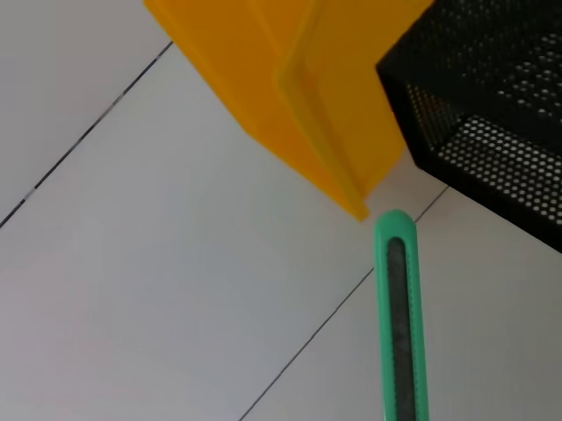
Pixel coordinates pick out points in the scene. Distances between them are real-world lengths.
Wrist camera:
Input: What distance is there between the spot at (326, 388) and the spot at (456, 78)?
Output: 33.3 centimeters
Input: Looking at this photo, what's the depth of the spot at (322, 403)?
Output: 43.5 centimeters
Input: How much distance separates the camera from the spot at (13, 49)?
Output: 57.7 centimeters
Input: I'd like the distance from the camera to the spot at (456, 78).
Output: 16.2 centimeters
